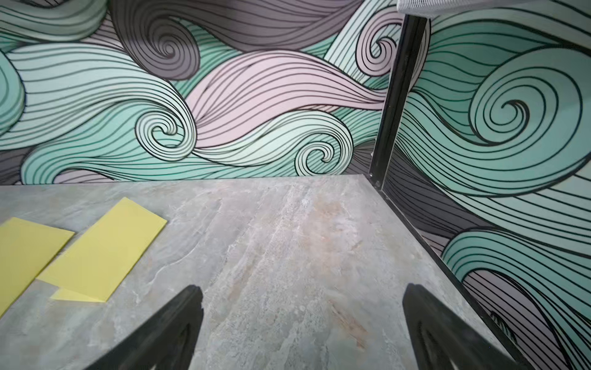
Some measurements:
Which direction and how far sideways to align the fingertips with the paper at x=89, y=270? Use a full sentence.
The arm's lateral step to align the jaws with the paper at x=89, y=270 is 24.8 centimeters left.
The paper at x=89, y=270: still ahead of the fingertips after they advance 5 centimeters in the direction they face? Return a boolean.
true
